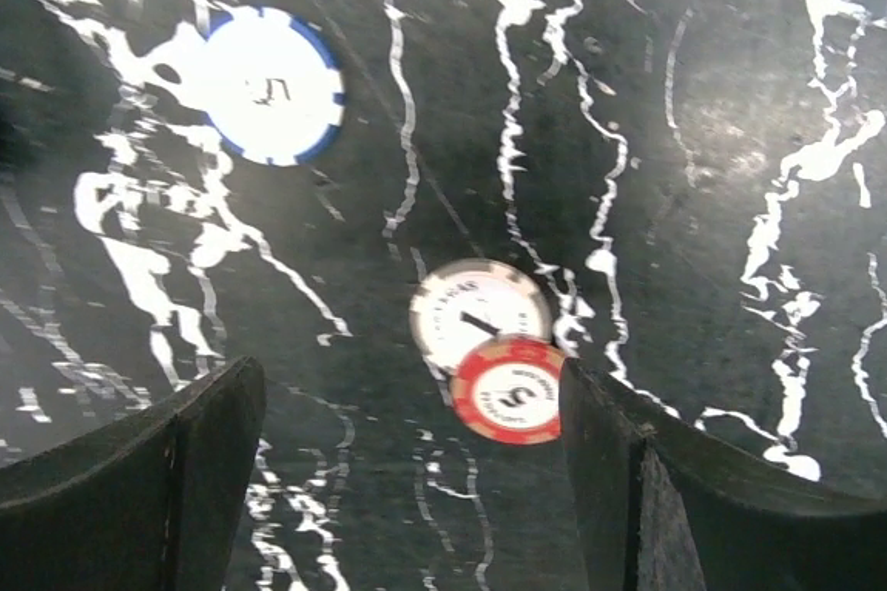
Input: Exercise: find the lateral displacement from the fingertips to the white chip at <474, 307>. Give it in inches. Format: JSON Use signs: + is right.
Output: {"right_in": 0.7}
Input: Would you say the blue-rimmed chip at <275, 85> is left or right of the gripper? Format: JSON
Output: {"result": "left"}
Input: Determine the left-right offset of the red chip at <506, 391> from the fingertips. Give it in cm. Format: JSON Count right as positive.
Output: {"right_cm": 2.7}
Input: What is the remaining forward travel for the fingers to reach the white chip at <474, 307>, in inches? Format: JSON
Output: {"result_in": 1.5}
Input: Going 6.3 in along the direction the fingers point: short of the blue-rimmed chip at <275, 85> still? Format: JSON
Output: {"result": false}
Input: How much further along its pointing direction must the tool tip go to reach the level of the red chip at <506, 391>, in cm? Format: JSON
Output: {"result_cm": 2.3}
